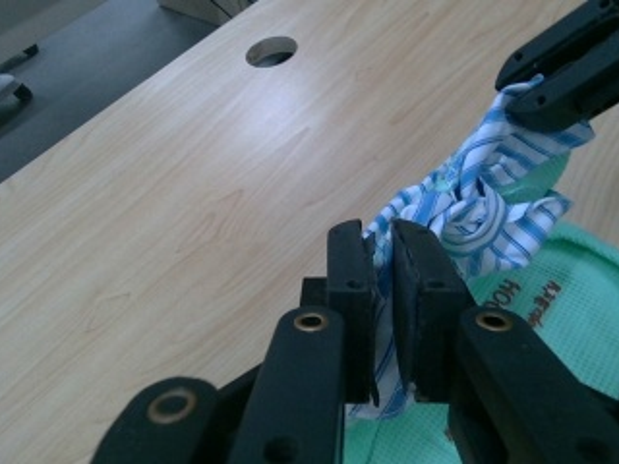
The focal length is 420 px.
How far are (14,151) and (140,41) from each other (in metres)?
0.57

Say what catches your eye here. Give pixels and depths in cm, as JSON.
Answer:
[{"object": "knotted blue-and-white striped cloth", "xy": [471, 198], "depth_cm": 12.6}]

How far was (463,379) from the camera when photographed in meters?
0.07

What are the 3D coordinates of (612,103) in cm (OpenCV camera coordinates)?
(9.5, -4.1, 12.5)

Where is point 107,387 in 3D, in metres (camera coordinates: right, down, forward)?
(-0.109, 0.084, 0.232)

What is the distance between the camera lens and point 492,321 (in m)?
0.07

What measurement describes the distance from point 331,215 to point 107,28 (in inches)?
69.29

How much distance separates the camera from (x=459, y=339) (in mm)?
68

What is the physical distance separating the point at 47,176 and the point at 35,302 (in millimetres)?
119

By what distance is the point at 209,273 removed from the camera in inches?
10.24

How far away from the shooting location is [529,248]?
13.9 centimetres

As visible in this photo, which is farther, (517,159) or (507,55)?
(507,55)

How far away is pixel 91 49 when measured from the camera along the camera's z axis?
156.9 centimetres

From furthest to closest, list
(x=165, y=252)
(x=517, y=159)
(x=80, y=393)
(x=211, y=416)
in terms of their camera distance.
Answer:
(x=165, y=252), (x=80, y=393), (x=517, y=159), (x=211, y=416)

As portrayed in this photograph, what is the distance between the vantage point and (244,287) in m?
0.25

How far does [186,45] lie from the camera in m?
1.45

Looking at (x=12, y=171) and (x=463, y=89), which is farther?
(x=12, y=171)

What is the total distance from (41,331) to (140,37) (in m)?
1.57
